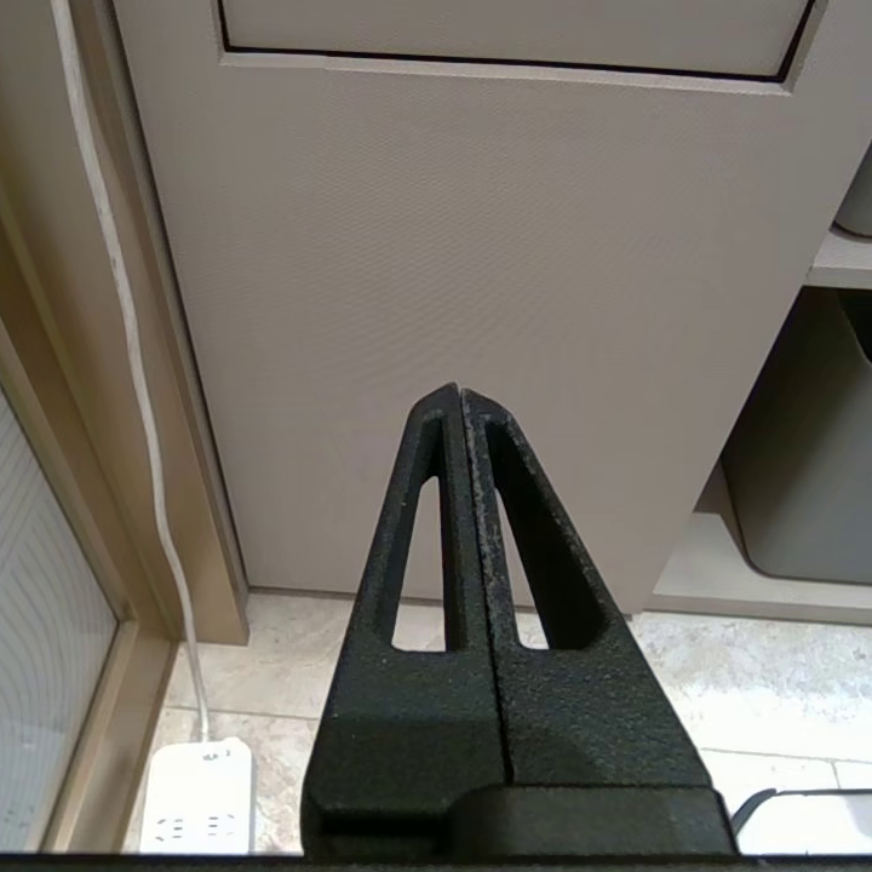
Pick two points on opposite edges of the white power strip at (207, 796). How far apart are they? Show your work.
Real span ~ 9.7 cm
Edges: (145, 796), (253, 796)
Span in pixels = 253 - 145 = 108 px
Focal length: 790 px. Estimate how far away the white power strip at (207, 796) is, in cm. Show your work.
Depth = focal length * real span / span in pixels = 790 * 9.7 / 108 = 71.0 cm
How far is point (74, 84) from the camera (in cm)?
36.9
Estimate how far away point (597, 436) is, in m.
0.632
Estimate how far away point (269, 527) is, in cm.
78.5
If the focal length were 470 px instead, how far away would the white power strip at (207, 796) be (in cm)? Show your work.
Depth = focal length * real span / span in pixels = 470 * 9.7 / 108 = 42.2 cm
